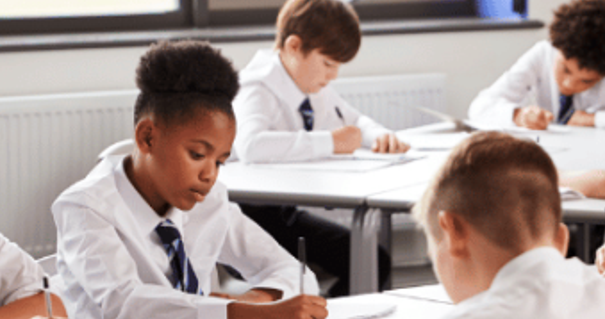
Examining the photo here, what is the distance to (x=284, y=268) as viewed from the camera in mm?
3069

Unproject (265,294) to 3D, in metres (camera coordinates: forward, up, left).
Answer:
(2.89, -0.27, 0.07)

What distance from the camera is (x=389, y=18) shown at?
21.4 feet

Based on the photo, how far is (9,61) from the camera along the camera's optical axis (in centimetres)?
534

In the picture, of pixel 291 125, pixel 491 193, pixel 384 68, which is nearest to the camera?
pixel 491 193

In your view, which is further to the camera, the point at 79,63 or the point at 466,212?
the point at 79,63

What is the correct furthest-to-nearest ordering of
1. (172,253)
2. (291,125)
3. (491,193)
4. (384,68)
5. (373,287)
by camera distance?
(384,68)
(291,125)
(373,287)
(172,253)
(491,193)

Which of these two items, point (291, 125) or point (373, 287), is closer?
point (373, 287)

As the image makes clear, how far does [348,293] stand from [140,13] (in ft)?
6.48

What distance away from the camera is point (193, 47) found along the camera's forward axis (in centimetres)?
288

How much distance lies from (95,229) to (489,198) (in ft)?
3.50

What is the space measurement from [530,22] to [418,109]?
0.77 m

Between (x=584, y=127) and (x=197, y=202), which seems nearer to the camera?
(x=197, y=202)

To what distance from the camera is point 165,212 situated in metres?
2.84

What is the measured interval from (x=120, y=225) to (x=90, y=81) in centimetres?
284

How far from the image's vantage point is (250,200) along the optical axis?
4.04 metres

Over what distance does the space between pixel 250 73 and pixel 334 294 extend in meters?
0.76

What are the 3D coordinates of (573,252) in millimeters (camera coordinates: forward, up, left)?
(4401, -280, -820)

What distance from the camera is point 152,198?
9.25 ft

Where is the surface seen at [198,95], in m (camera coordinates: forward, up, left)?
(2.78, 0.12, 0.19)

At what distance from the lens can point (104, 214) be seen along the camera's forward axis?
274cm

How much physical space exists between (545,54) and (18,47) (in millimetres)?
1946

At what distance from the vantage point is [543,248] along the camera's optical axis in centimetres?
182
